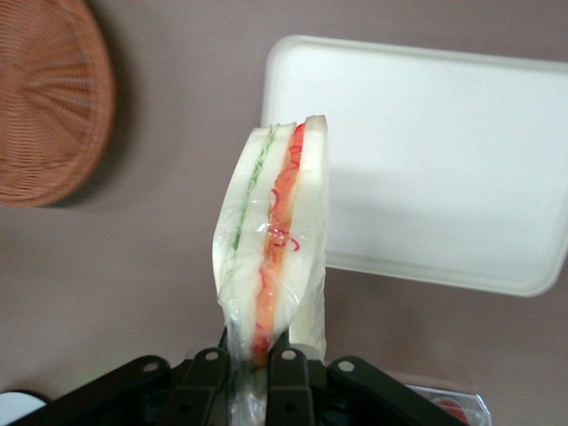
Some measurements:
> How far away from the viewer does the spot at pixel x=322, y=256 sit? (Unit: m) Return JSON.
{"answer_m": 0.157}
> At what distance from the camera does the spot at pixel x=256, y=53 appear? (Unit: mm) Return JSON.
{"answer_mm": 394}
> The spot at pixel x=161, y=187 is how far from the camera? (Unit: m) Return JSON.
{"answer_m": 0.451}
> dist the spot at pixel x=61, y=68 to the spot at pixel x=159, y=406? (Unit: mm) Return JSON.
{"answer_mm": 444}
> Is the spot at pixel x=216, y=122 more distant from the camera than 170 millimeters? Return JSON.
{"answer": true}
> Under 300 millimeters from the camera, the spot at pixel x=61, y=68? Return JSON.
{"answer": false}
